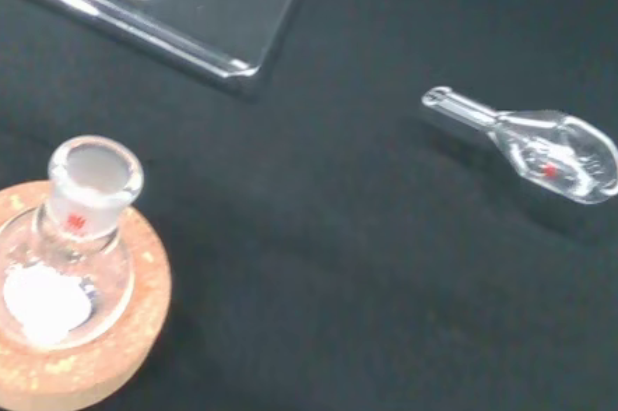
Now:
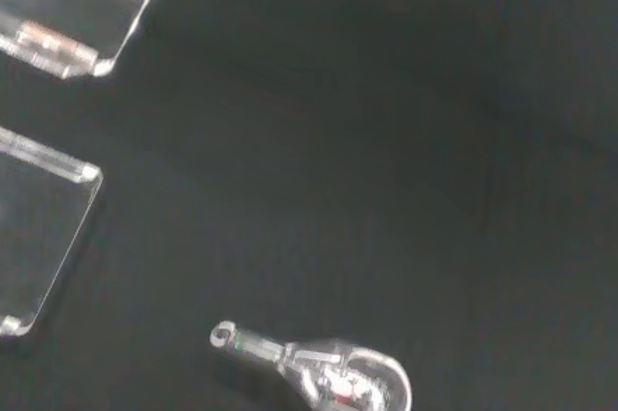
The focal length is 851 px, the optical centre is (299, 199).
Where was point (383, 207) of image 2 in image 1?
[580, 3]
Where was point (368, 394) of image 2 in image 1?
[578, 165]
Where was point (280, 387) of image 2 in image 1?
[488, 154]
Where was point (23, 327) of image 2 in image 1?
[249, 70]
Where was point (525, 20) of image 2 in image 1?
out of view
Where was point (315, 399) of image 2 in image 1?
[523, 166]
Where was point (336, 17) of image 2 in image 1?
out of view
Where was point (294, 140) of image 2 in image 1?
out of view
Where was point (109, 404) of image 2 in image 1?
[330, 149]
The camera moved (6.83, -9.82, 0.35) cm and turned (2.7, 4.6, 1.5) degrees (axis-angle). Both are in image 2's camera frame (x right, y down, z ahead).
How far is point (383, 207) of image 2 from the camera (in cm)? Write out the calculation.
Same point in image 1: (580, 3)
Lens distortion: small
With the camera's turn undone = (580, 3) rotated by (-2.7, -4.6, -1.5) degrees = (499, 43)
Disparity in y = 43 - 207 = -164 px
Pixels from centre = 43 - 199 = -156 px
Depth = (focal length * move down - pixels from centre * move ahead) / disparity = (851 * (-9.82) - (-156) * 0.35) / (-164) = (-8356.82 - (-54.6)) / (-164) = -8302.22 / (-164) = 50.6 cm
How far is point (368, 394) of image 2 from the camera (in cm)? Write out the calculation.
Same point in image 1: (578, 165)
Lens distortion: small
With the camera's turn undone = (578, 165) rotated by (-2.7, -4.6, -1.5) degrees = (503, 199)
Disparity in y = 199 - 394 = -195 px
Pixels from centre = 199 - 199 = 0 px
Depth = (focal length * move down - pixels from centre * move ahead) / disparity = (851 * (-9.82) - 0 * 0.35) / (-195) = (-8356.82 - 0) / (-195) = -8356.82 / (-195) = 42.9 cm
